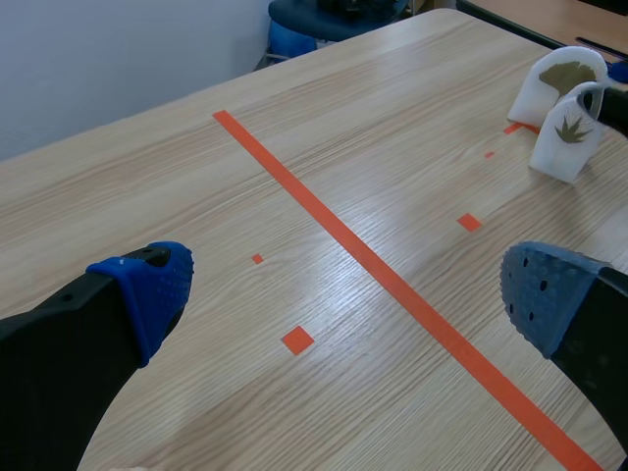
what depth is the surface at (260, 241) at
Reply in plain English. -> The distance from the camera to the surface at (260, 241) is 373 mm.
Where along the depth axis is the surface at (2, 104), counting from the camera? Reply in plain English. -> In this image, the depth of the surface at (2, 104) is roughly 924 mm.
From the camera's point of view, how much farther is the surface at (437, 126) than the surface at (591, 426)? Reply in plain English. -> The difference in camera distance, the surface at (437, 126) minus the surface at (591, 426), is 219 mm.
